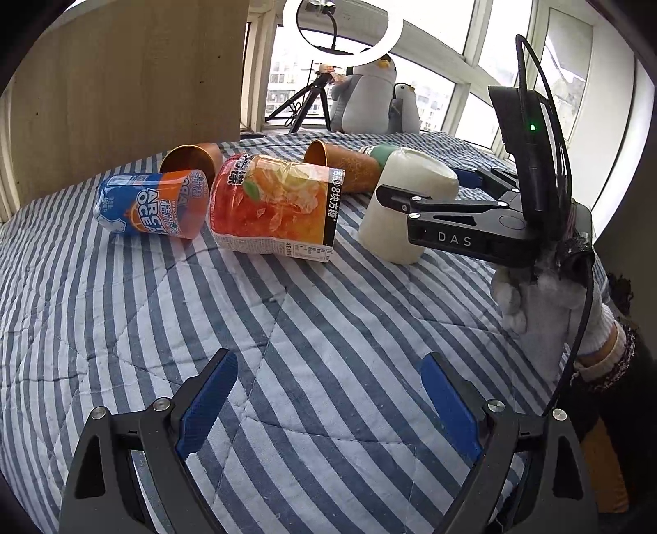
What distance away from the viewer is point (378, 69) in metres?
0.50

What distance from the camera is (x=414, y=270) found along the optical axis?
0.24m

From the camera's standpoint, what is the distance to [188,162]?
0.23 metres

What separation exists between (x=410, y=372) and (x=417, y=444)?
0.170ft

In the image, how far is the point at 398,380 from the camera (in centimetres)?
15.4

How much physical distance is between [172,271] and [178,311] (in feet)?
0.15

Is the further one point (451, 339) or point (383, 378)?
point (451, 339)

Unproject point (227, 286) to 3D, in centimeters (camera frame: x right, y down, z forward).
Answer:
(-8.0, 0.4, 18.6)

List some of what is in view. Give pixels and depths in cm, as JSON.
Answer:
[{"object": "small blue-orange bottle", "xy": [150, 210], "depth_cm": 17.5}, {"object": "large orange drink bottle", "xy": [273, 208], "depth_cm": 16.7}]

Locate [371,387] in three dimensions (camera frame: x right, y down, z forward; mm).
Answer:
(26, 67, 148)

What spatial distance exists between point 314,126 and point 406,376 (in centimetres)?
70.2

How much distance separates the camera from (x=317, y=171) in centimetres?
17.7

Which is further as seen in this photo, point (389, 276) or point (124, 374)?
point (389, 276)

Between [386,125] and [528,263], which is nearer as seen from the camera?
[528,263]

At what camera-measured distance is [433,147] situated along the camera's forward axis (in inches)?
25.26

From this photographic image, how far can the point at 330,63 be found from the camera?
0.42 meters

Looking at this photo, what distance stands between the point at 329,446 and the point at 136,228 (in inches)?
9.64

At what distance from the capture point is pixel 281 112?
55.0 cm
